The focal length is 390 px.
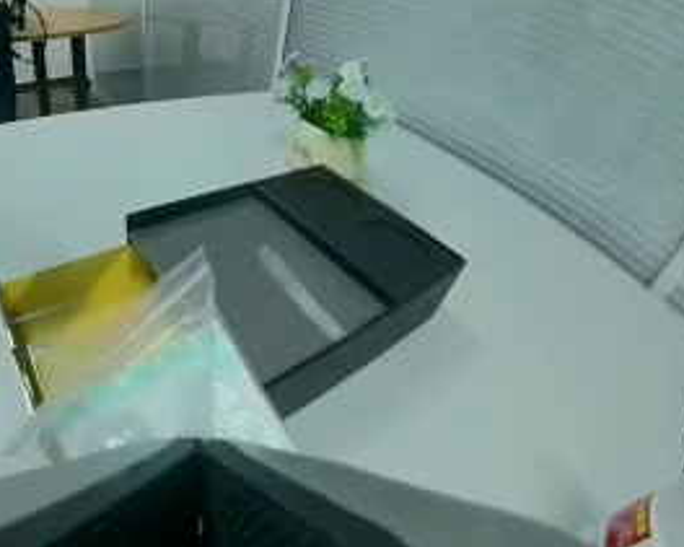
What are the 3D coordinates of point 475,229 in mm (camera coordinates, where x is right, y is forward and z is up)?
(208, 629, 66)

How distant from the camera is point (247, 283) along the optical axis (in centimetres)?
30.9

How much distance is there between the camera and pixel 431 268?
0.373m

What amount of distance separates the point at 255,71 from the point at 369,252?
1.114m

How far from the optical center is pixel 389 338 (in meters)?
0.362

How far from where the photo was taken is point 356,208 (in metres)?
0.419

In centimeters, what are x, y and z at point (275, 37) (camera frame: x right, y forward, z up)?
(-16.7, 109.7, 73.4)

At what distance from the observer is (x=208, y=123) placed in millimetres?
676

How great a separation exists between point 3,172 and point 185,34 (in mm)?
1353

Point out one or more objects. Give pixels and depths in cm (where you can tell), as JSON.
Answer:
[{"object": "drawer", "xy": [60, 314], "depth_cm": 28.4}, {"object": "bag", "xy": [151, 387]}]

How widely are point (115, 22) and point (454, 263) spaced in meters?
1.812

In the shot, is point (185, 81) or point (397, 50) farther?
point (185, 81)

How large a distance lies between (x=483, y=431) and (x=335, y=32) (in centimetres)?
100.5

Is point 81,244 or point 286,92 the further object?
point 286,92

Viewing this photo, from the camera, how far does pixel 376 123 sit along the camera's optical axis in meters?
0.522

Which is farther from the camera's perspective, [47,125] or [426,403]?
[47,125]

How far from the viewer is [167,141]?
22.84 inches

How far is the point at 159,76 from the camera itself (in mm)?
1672
